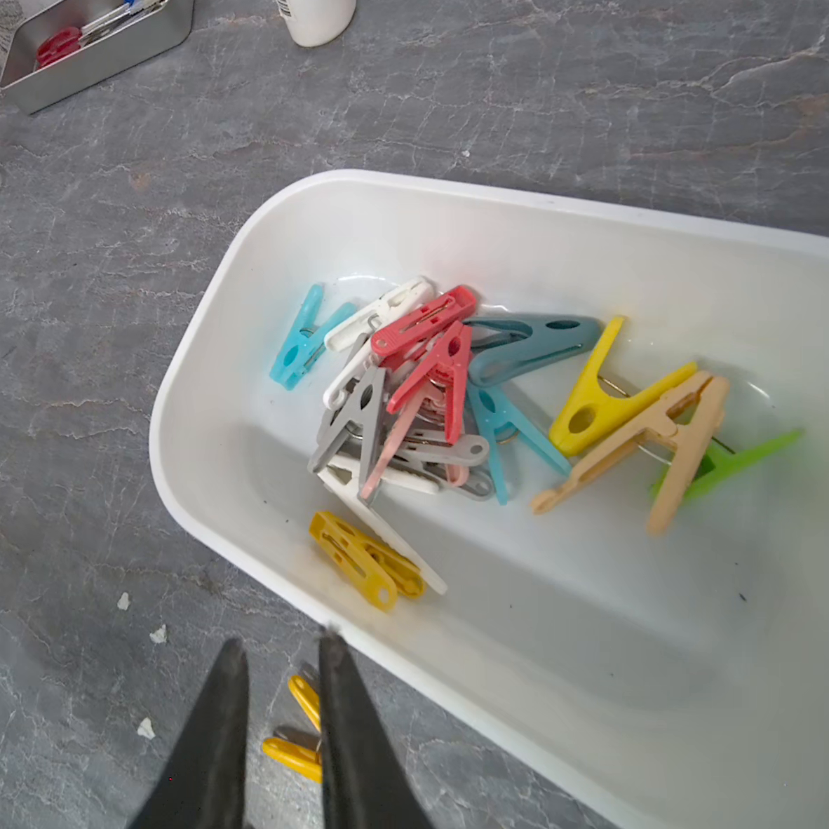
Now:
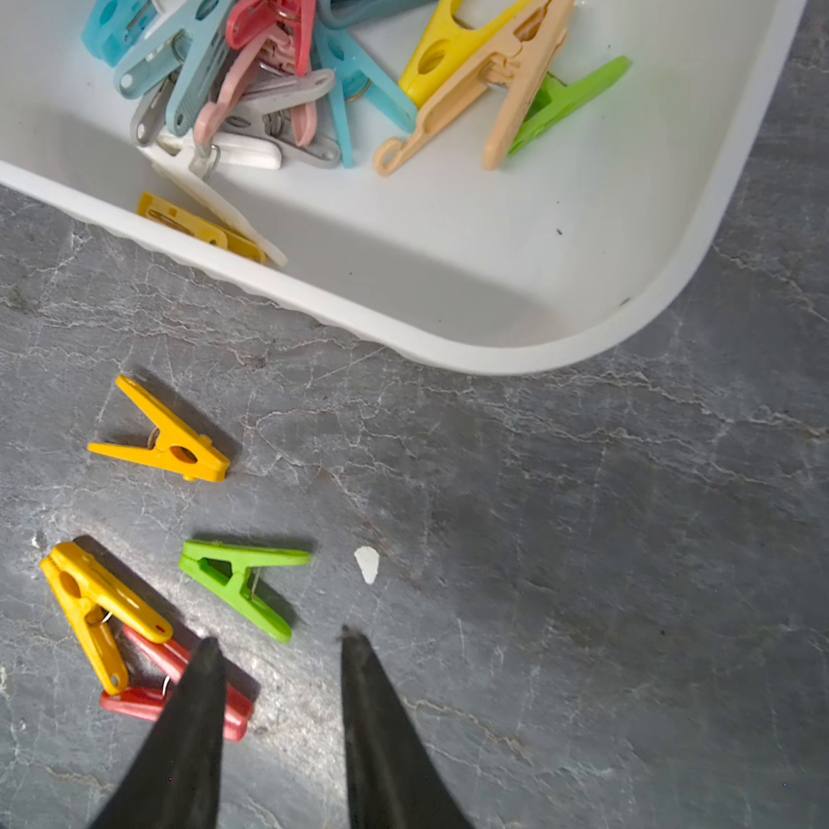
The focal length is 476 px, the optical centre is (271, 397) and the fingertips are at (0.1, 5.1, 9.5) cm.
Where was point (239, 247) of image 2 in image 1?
[400, 573]
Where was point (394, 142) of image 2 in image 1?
[550, 492]
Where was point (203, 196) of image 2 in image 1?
[368, 518]
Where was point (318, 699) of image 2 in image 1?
out of view
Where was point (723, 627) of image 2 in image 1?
out of view
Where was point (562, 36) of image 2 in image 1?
[723, 416]
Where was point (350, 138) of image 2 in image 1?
[502, 472]
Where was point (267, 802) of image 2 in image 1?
out of view
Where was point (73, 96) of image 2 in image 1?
[260, 412]
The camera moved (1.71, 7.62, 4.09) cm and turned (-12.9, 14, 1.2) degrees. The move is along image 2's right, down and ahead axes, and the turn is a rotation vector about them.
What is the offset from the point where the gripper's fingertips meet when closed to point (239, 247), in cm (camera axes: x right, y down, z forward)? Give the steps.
Same point in image 1: (400, 573)
Lens distortion: small, but non-square pixels can throw off triangulation
Depth by eye ≈ 18.7 cm
Right of the camera ≈ -1.3 cm
Down from the camera ≈ -5.5 cm
From the fingertips = (right, down, depth) - fingertips = (-1.3, -5.5, 18.7) - (0.1, 5.1, 9.5) = (-1.4, -10.6, 9.2) cm
Is that point where the fingertips would close? no
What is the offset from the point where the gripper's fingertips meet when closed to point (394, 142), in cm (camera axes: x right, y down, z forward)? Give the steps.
Same point in image 1: (550, 492)
Lens distortion: small, but non-square pixels can throw off triangulation
Depth by eye ≈ 18.1 cm
Right of the camera ≈ 4.6 cm
Down from the camera ≈ -9.1 cm
From the fingertips = (right, down, depth) - fingertips = (4.6, -9.1, 18.1) - (0.1, 5.1, 9.5) = (4.5, -14.2, 8.6) cm
Is that point where the fingertips would close? no
